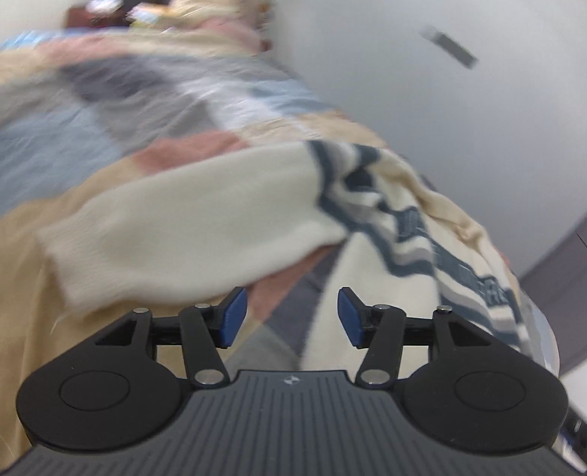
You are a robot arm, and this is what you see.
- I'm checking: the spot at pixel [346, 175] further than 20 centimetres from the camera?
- yes
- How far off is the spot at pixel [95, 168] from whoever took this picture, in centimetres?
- 24.1 centimetres
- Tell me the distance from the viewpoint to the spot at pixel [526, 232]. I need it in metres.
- 1.382 metres
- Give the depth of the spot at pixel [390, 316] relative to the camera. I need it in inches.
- 3.7 inches
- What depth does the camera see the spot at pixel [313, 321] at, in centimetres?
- 26.4 centimetres
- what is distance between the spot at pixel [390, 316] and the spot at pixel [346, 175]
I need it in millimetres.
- 359 millimetres
